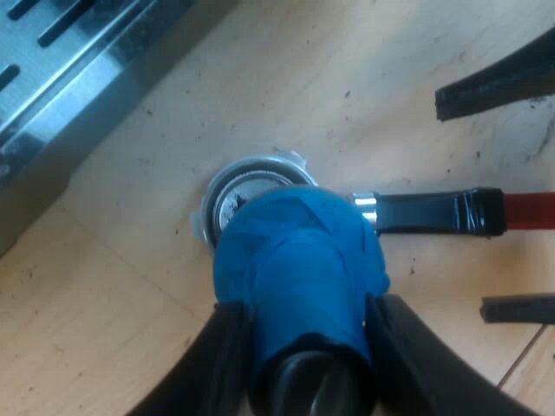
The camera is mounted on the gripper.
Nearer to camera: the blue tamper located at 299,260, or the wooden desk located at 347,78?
The closer one is the blue tamper.
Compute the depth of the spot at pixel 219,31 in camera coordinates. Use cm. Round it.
Roughly 29 cm.
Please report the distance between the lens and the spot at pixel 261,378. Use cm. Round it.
It's roughly 9 cm from the lens.
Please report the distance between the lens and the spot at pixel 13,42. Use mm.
About 211 mm.
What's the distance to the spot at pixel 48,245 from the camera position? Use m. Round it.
Around 0.26 m.
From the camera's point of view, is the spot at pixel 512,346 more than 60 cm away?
no
